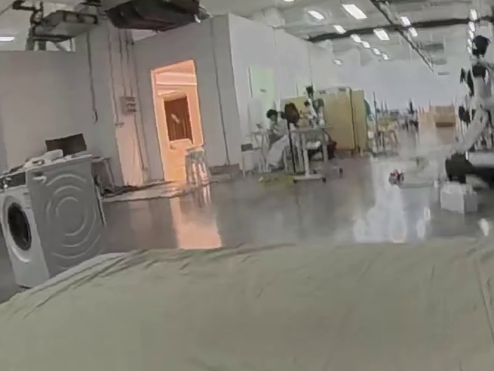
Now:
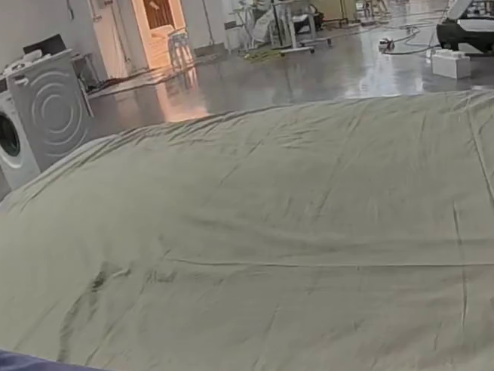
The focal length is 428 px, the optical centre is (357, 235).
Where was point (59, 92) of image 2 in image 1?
[75, 195]
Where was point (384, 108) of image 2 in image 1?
[393, 255]
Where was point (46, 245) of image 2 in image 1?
[49, 362]
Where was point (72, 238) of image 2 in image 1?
[76, 360]
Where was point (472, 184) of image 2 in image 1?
[480, 343]
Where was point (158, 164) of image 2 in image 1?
[167, 294]
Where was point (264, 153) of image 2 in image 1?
[273, 296]
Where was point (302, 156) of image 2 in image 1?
[311, 304]
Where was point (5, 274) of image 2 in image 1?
out of view
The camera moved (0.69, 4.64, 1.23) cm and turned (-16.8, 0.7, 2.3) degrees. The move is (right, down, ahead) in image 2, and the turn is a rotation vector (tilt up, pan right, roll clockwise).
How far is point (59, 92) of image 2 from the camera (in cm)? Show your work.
Match in image 1: (75, 195)
Lens distortion: too large to triangulate
Estimated depth ≈ 228.9 cm
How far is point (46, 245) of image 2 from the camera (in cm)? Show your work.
Match in image 1: (49, 362)
Lens distortion: too large to triangulate
Estimated depth ≈ 67.9 cm
